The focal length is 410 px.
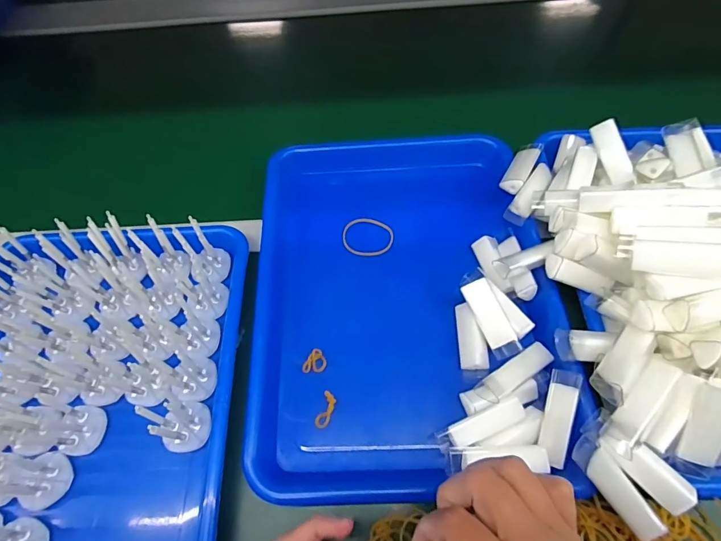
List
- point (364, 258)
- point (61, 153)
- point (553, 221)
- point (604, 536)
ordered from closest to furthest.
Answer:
1. point (604, 536)
2. point (553, 221)
3. point (364, 258)
4. point (61, 153)

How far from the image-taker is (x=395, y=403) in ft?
1.059

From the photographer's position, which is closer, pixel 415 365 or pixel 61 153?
pixel 415 365

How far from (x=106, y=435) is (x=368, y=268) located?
0.258m

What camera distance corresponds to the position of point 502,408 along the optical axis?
29.7 cm

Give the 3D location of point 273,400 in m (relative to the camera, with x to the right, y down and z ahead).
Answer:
(-0.069, 0.102, 0.317)

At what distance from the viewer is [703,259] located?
0.283 metres

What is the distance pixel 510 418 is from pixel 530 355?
0.052 m

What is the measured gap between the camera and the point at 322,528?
0.241 metres

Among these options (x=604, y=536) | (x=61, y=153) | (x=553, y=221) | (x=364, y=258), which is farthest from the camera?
(x=61, y=153)

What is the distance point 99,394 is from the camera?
1.036 ft

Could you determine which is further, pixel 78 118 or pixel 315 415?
pixel 78 118

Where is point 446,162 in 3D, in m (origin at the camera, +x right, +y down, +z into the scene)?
(0.092, -0.116, 0.448)

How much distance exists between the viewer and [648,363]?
28.6cm

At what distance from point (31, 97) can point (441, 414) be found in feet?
2.728

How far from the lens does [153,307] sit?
0.347 meters

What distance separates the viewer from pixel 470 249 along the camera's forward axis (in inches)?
15.43

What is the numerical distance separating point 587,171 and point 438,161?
14.3cm

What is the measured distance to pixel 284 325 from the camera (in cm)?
34.9

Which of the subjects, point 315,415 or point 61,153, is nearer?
point 315,415

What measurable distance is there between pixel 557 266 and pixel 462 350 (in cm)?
9.6

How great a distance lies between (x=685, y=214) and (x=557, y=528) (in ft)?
0.750

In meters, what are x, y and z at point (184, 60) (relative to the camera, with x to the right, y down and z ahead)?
(-0.359, -0.428, 0.810)
